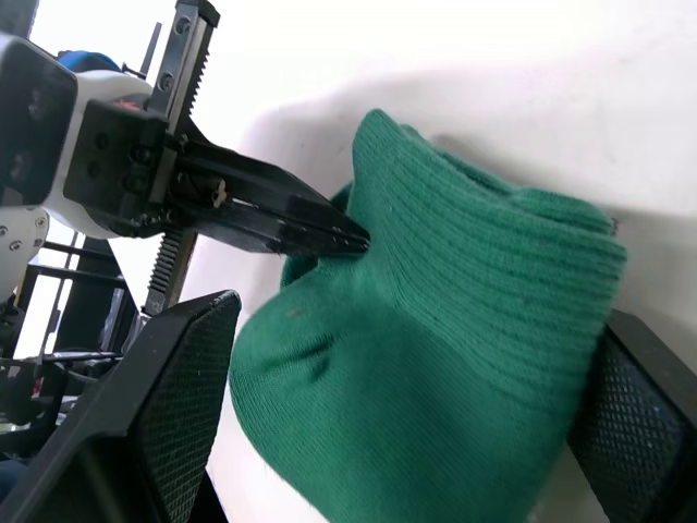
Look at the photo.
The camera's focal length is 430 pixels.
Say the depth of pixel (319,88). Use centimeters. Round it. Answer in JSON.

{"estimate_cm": 22}

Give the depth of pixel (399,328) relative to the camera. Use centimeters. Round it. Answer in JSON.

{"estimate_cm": 11}

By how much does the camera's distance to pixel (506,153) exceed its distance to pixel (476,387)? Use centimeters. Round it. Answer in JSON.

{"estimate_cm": 4}

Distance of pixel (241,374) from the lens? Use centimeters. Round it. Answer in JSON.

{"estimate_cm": 13}

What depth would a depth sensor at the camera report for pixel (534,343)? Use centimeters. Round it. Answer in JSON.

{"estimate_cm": 8}

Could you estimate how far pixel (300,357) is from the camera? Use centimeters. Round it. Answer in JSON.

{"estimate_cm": 13}

